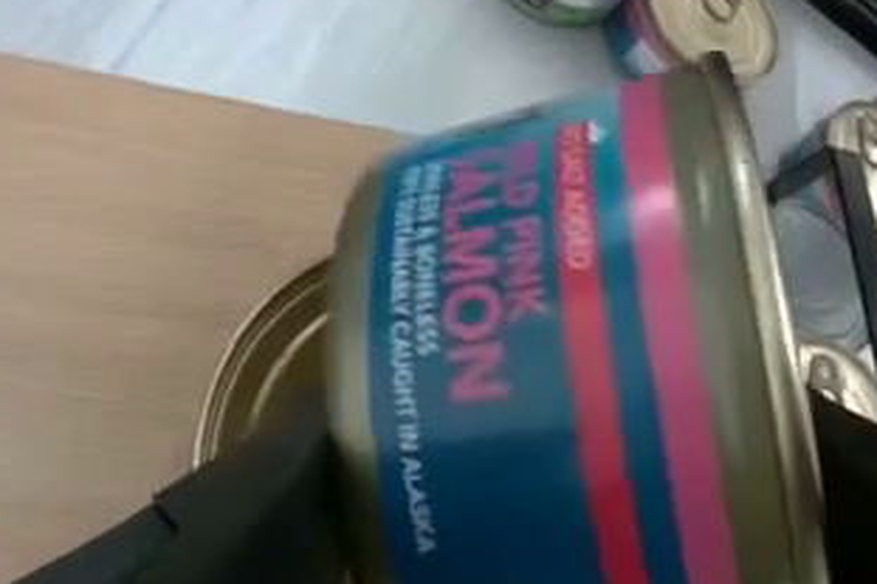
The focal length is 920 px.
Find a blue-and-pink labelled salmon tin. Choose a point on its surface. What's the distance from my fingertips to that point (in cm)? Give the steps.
Where the fingertips would meet: at (556, 434), depth ≈ 11.0 cm
Blue-and-pink labelled salmon tin: at (576, 325), depth ≈ 8.3 cm
Forward = object depth − fingertip depth = 8.3 − 11.0 = -2.7 cm
Right of the fingertips ≈ -0.1 cm
Down from the fingertips ≈ -1.4 cm
Straight-line distance = √(forward² + right² + down²) = √((-2.7)² + (-0.1)² + (-1.4)²) = 3.0 cm
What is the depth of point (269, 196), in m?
0.196
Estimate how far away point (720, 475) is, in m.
0.078
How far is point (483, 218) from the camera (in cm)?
9.2
